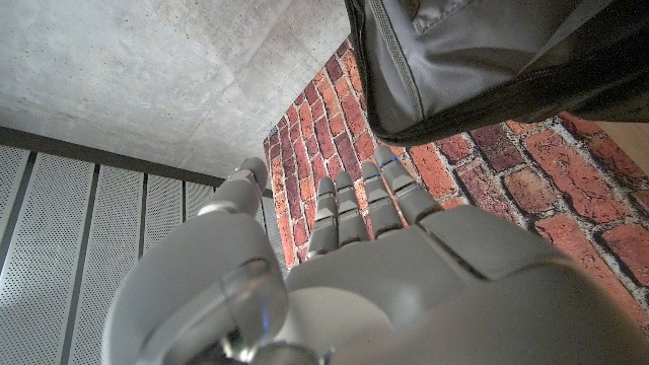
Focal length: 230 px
Question: In this picture, how far from the camera is pixel (x=549, y=136)?
Answer: Its depth is about 0.464 m.

Question: Judging from the image, how far is pixel (x=65, y=170) from pixel (x=549, y=136)?
Answer: ~1.722 m

Question: What's the depth to pixel (x=253, y=129)?
Answer: Around 1.344 m.

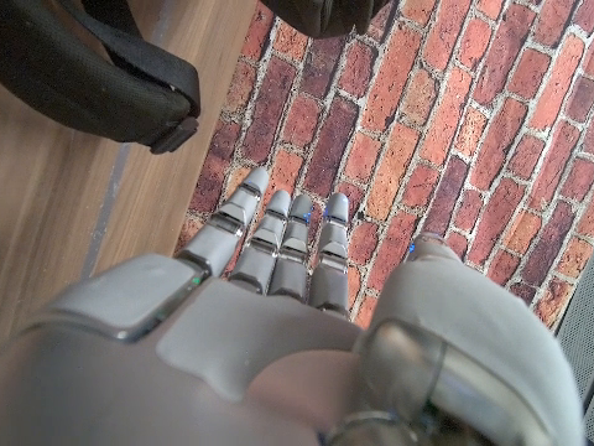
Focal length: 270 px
Question: In this picture, how far from the camera is the backpack strap at (x=74, y=62)?
Answer: Its depth is about 0.128 m.

Question: Judging from the image, how far is pixel (x=48, y=125) from the backpack strap at (x=74, y=62)?
Answer: ~0.095 m

Question: What's the depth to pixel (x=531, y=128)?
Answer: Around 0.564 m.

